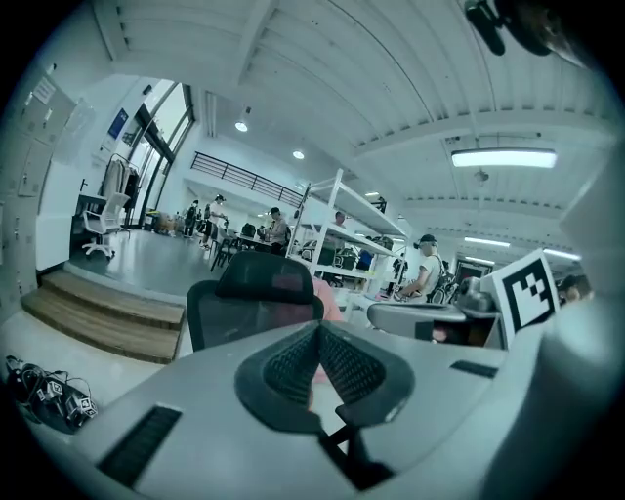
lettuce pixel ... no lettuce in view
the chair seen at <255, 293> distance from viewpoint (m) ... 0.49
